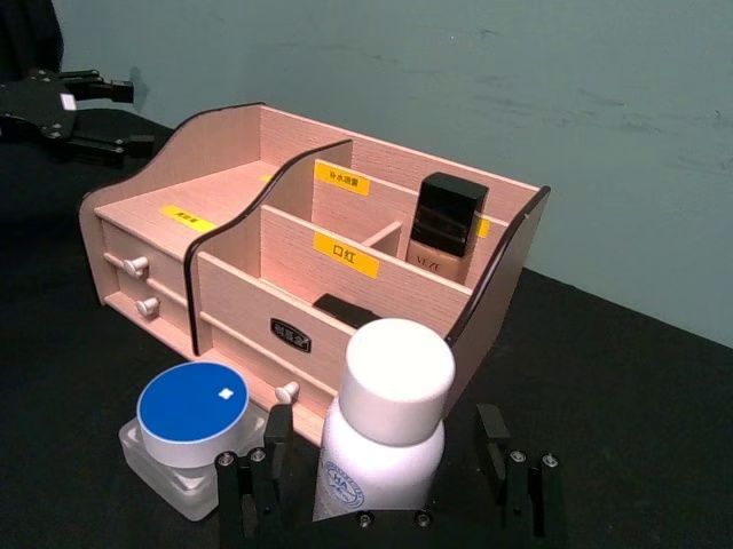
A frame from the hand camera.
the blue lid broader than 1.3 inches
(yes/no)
Yes
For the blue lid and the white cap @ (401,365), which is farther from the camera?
The blue lid is the more distant one.
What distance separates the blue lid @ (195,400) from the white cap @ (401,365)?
roughly 5 inches
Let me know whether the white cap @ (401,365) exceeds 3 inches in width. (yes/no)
No
